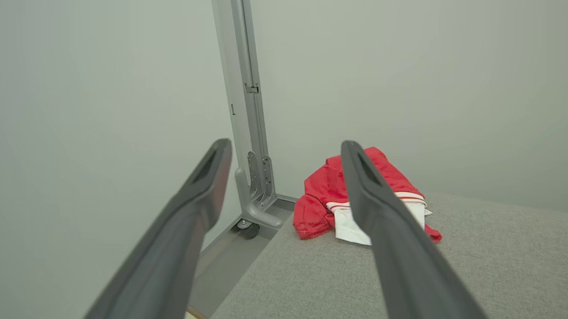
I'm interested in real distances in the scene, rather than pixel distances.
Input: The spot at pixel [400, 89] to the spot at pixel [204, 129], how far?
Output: Estimated: 0.522 m.
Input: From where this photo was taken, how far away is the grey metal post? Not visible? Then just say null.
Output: About 0.884 m from the camera.
